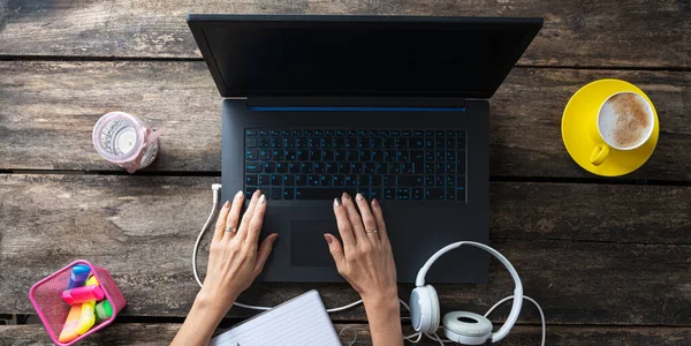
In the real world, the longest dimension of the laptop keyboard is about 12.5in.
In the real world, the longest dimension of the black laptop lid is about 16.2in.
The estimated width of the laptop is 15.8in.
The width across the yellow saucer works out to 5.7in.
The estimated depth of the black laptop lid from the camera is 31.4in.
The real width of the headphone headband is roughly 5.4in.
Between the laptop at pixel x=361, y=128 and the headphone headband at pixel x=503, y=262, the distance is 10.9in.
